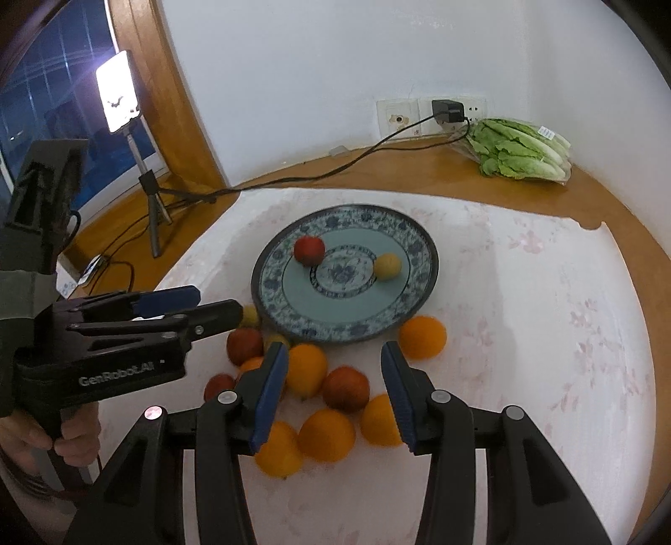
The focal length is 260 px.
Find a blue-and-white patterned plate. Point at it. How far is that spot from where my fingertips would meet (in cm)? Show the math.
Where the fingertips would meet: at (338, 353), depth ≈ 12.9 cm
Blue-and-white patterned plate: at (293, 312), depth ≈ 22.3 cm
Ahead = object depth - fingertip depth = 22.3 - 12.9 = 9.4 cm
Right of the fingertips ≈ -3.9 cm
Down from the fingertips ≈ -0.9 cm
Total distance = √(ahead² + right² + down²) = √(9.4² + (-3.9)² + (-0.9)²) = 10.2 cm
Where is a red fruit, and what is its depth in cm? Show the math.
Position in the image: (309, 250)
Edges: (292, 249), (325, 253)
Size in pixels = √((325 - 292)² + (253 - 249)²) = 33 px
Actual size ≈ 3.2 cm
Depth = focal length · actual size / size in pixels = 260 · 3.2 / 33 = 25.2 cm
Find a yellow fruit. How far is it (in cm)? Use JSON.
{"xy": [387, 266], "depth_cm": 21.9}
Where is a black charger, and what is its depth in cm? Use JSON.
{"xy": [448, 110], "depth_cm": 36.3}
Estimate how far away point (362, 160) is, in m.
0.428
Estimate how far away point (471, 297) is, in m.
0.203
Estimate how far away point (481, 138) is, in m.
0.340
